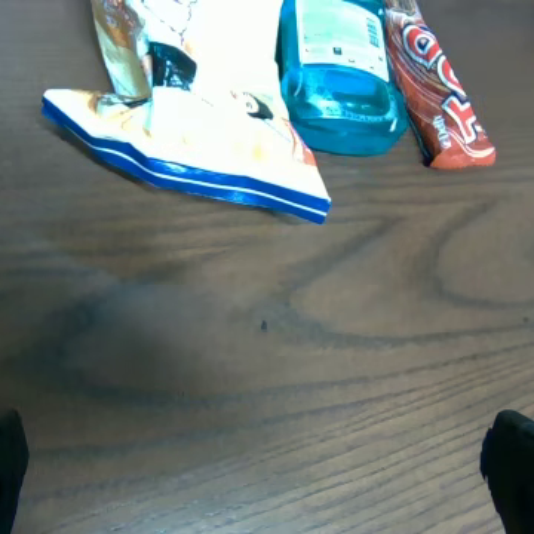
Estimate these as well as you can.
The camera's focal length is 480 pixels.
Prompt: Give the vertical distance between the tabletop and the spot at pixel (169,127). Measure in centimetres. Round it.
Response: 4 cm

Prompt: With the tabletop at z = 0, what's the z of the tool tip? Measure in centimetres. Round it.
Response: 12 cm

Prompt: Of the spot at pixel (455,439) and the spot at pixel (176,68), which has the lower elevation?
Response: the spot at pixel (455,439)

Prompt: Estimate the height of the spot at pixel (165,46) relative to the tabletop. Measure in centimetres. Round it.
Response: 4 cm

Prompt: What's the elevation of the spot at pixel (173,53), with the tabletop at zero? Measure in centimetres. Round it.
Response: 4 cm

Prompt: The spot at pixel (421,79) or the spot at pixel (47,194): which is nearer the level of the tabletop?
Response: the spot at pixel (47,194)

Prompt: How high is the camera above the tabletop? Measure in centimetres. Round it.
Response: 22 cm

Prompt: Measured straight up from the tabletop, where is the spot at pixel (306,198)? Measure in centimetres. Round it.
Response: 2 cm

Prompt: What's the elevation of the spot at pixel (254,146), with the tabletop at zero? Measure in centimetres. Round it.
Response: 3 cm

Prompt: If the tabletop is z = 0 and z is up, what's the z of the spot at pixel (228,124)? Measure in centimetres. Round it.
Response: 4 cm

